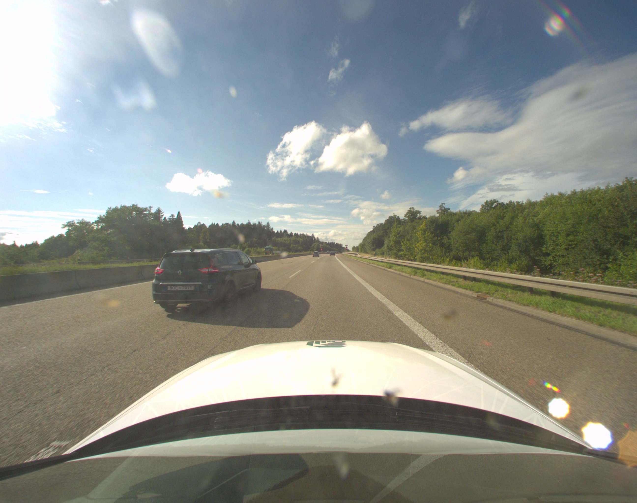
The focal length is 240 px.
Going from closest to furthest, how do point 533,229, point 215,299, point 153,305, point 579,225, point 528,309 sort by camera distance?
point 153,305, point 215,299, point 528,309, point 579,225, point 533,229

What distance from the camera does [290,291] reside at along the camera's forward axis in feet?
29.2

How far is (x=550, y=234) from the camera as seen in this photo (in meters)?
35.1

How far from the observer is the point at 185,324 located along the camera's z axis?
4556 mm

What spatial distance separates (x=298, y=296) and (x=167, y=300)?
4285 mm

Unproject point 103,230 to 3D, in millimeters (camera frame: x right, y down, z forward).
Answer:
(-71065, -6317, 77098)

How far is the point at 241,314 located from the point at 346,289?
4.48m

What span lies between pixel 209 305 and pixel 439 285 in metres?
9.23

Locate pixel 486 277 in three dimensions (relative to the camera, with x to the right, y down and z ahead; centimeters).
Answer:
(572, 94, 831)

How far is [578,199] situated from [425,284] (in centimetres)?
4195

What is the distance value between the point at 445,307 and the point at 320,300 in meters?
3.44

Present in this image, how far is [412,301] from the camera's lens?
7.08 m

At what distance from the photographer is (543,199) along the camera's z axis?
1751 inches

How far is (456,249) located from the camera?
45.8 meters

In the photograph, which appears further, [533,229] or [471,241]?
[471,241]

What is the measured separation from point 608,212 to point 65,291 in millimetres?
49220

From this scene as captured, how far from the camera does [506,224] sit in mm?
42944

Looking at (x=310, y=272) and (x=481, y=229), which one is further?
(x=481, y=229)

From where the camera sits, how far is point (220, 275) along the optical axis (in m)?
5.92

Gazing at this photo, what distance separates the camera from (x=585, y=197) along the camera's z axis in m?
34.5

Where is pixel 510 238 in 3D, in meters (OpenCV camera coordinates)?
(31.78, -1.91, 40.41)

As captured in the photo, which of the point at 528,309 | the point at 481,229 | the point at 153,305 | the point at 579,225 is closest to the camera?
the point at 153,305

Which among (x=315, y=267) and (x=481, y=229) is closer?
(x=315, y=267)
